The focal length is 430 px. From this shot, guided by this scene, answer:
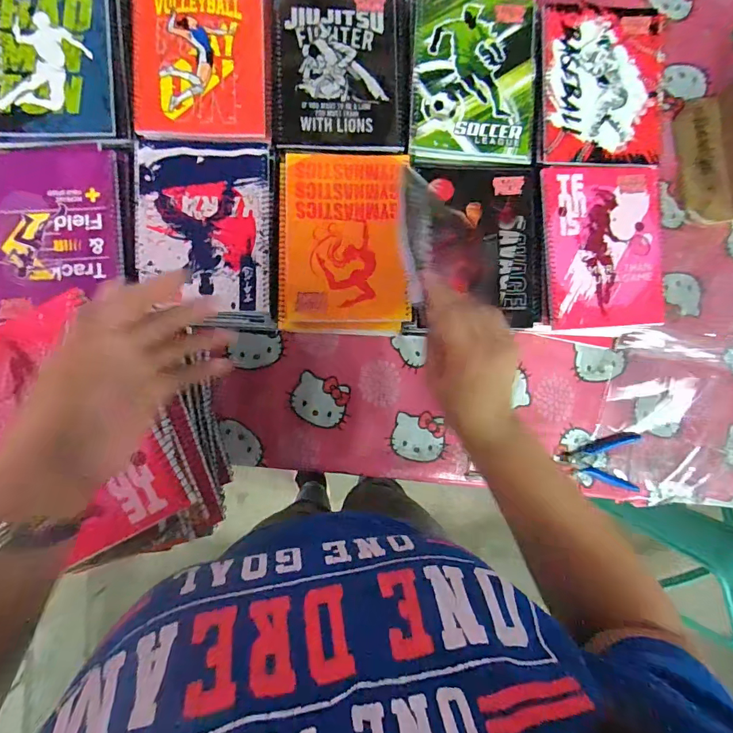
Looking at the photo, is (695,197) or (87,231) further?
(695,197)

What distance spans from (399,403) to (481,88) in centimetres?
41.9

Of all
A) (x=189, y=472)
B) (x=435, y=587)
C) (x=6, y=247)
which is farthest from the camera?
(x=6, y=247)

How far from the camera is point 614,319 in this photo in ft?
1.78

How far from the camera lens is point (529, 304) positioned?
53.4cm

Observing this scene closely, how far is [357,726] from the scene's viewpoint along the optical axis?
193mm

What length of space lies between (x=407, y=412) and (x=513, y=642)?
41.2cm

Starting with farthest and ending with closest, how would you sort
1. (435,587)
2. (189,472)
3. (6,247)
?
(6,247) → (189,472) → (435,587)

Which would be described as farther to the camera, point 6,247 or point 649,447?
point 649,447

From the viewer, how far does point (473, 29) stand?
1.719ft

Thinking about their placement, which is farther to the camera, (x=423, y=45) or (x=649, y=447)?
(x=649, y=447)

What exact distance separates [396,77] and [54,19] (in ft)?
1.31

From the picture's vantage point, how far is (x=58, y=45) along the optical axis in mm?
497

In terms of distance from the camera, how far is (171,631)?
230 millimetres

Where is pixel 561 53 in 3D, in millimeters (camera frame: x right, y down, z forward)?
(241, -386, 530)

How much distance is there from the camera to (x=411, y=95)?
0.52m

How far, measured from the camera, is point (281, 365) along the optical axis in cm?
62.1

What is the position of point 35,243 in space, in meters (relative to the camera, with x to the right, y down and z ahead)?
(-0.379, -0.142, 0.494)

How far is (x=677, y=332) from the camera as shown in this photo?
661 mm

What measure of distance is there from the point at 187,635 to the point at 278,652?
0.05 metres

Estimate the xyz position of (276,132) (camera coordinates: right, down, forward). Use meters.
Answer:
(-0.107, -0.279, 0.512)

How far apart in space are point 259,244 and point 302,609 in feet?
1.30

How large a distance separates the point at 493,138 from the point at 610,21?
8.25 inches
